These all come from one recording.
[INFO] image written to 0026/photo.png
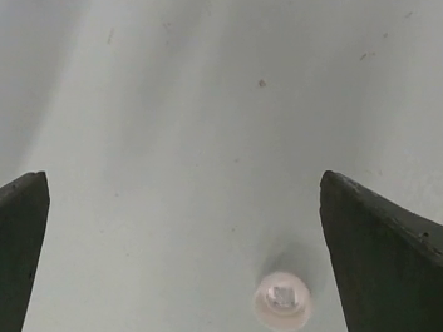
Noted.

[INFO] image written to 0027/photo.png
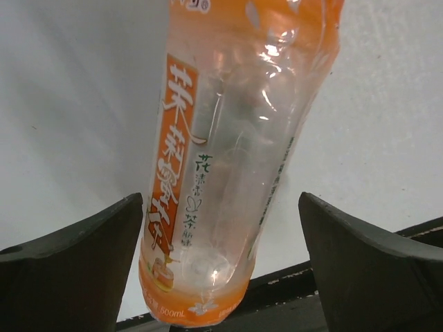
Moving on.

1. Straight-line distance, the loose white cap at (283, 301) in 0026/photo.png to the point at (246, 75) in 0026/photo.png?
0.131 metres
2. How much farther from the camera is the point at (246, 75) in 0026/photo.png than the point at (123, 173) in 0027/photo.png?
0.116 metres
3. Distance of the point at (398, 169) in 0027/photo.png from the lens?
0.159 metres
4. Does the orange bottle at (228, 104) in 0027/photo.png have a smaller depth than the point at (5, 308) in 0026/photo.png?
yes
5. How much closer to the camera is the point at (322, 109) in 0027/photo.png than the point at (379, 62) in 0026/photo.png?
0.124 metres
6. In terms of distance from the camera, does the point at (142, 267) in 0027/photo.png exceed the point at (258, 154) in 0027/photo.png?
yes
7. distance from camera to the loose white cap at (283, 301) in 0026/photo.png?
0.286 metres
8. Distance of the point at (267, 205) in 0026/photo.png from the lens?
0.287 metres
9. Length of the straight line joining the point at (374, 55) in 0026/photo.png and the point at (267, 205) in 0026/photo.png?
0.102 metres
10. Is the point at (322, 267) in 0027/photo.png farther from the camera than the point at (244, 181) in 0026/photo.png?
no
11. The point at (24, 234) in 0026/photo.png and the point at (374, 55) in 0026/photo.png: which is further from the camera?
the point at (374, 55) in 0026/photo.png
